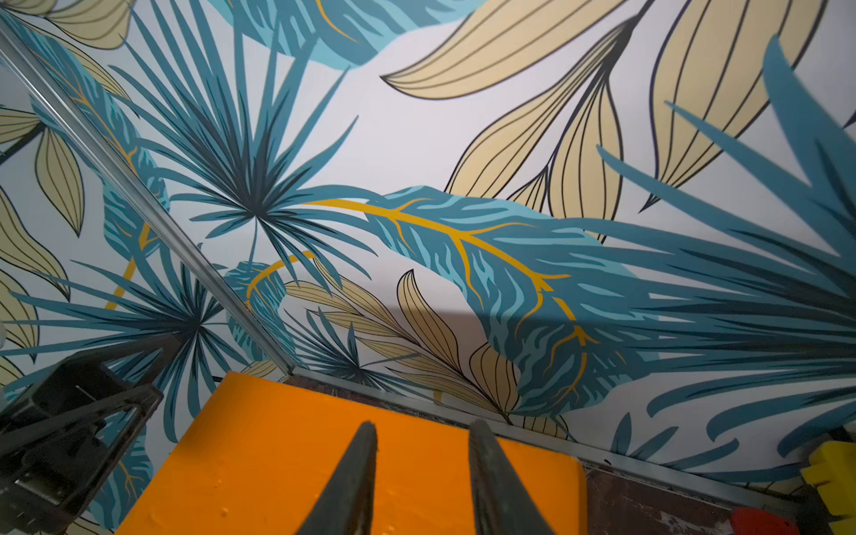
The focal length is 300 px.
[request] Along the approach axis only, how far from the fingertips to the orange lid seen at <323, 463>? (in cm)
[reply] About 8.1 centimeters.
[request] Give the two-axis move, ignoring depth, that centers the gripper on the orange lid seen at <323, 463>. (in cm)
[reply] 7.7 centimeters to the left, then 14.7 centimeters down.
